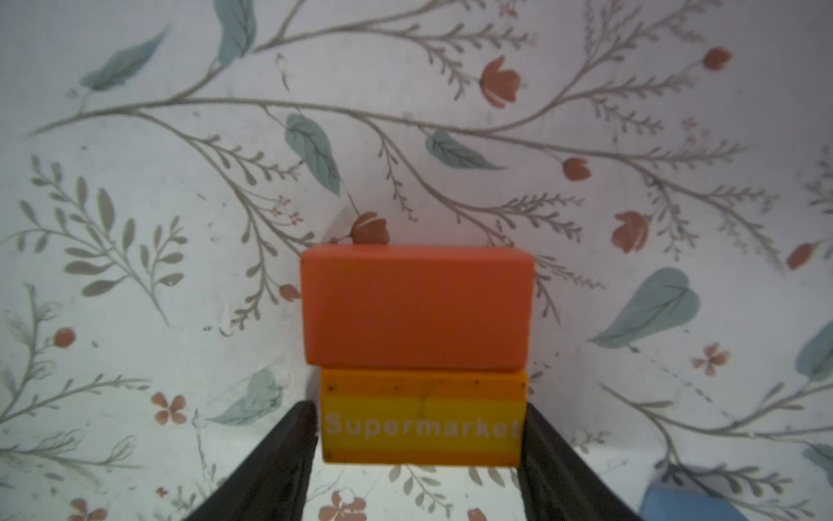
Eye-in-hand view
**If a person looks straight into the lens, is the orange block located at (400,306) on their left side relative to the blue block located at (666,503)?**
no

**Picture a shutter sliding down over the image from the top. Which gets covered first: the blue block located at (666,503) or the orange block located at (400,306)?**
the orange block

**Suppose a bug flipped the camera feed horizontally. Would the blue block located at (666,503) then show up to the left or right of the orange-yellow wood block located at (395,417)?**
left

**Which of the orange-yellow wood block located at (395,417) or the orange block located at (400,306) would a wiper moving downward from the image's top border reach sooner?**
the orange block

